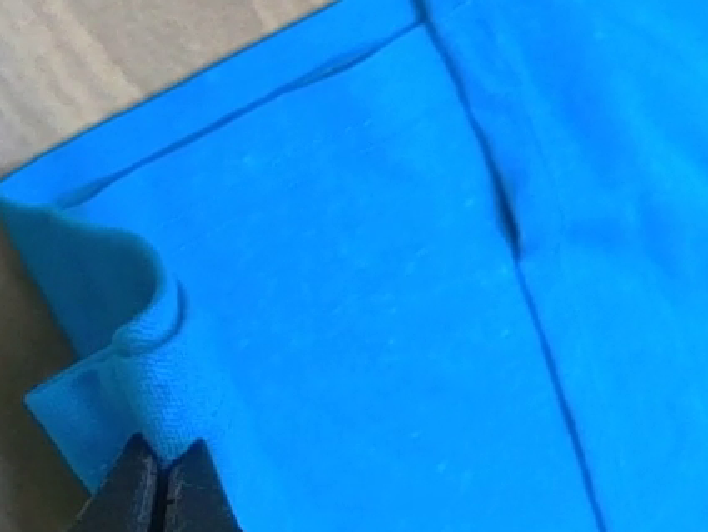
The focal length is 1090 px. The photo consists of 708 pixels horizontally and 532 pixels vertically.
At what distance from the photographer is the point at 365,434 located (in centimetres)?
26.0

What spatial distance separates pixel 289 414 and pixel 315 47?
8.3cm

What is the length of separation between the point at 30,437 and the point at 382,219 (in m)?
0.094

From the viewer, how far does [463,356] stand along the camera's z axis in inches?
10.69

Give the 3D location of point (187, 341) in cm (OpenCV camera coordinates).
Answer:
(-2.9, 1.3, 18.4)

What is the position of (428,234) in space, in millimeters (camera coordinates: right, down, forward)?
(17, -7, 261)

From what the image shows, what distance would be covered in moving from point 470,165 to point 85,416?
0.126m

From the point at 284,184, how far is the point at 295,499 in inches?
2.91

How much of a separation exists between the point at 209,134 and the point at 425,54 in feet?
0.188

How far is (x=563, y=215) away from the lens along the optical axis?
0.922 feet

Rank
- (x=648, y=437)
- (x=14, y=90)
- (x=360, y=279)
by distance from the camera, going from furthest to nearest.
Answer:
(x=648, y=437) > (x=360, y=279) > (x=14, y=90)

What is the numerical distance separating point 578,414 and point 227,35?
0.137 m

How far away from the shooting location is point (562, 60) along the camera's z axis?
0.274 meters

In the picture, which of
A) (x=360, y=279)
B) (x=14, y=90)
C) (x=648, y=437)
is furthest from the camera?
(x=648, y=437)

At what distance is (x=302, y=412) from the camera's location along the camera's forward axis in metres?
0.251

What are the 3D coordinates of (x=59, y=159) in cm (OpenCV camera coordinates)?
(-6.1, -2.2, 21.7)

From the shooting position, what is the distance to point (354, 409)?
258 mm

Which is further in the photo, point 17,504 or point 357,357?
point 357,357

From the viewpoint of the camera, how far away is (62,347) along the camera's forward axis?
225mm

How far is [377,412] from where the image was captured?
26.1cm

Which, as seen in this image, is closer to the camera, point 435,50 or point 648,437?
point 435,50

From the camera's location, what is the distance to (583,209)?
28.4 cm
